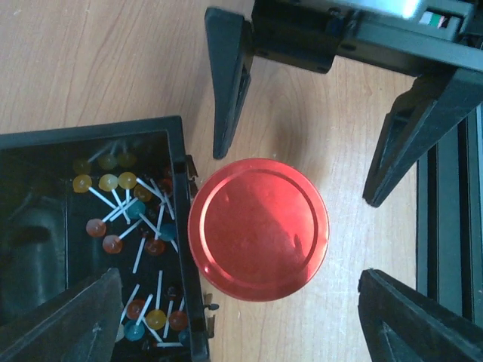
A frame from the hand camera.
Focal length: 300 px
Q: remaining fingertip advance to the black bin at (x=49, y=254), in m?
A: Around 0.107 m.
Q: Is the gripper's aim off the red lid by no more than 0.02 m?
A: Yes.
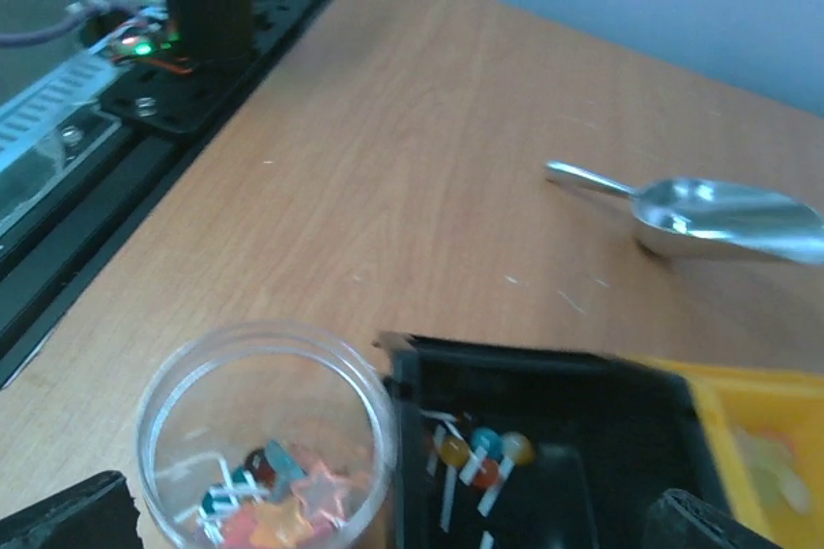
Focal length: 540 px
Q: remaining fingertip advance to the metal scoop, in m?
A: Around 0.284 m.
